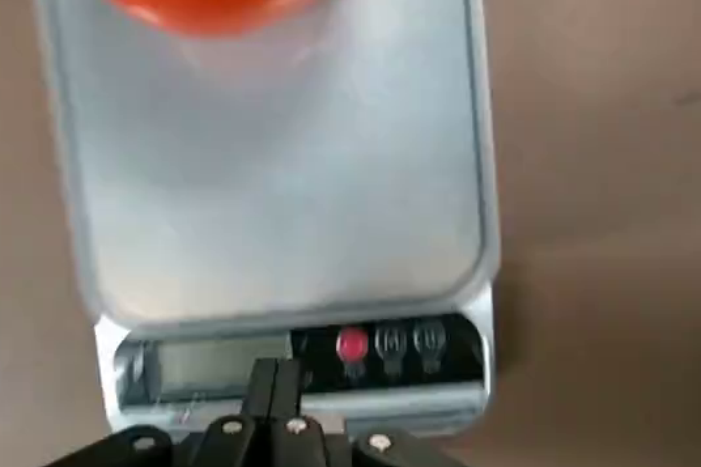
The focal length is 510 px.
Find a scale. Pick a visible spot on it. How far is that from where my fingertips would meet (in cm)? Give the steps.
Where the fingertips would meet: pixel (280, 386), depth ≈ 15.6 cm
Scale: pixel (280, 189), depth ≈ 17.0 cm
Ahead = object depth - fingertip depth = 17.0 - 15.6 = 1.4 cm
Right of the fingertips ≈ -0.1 cm
Down from the fingertips ≈ -6.2 cm
Distance = √(ahead² + right² + down²) = √(1.4² + (-0.1)² + (-6.2)²) = 6.4 cm
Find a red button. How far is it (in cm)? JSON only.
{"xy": [352, 342], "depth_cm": 19.0}
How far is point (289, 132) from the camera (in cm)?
16.8
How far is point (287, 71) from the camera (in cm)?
16.7
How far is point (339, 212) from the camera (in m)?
0.171
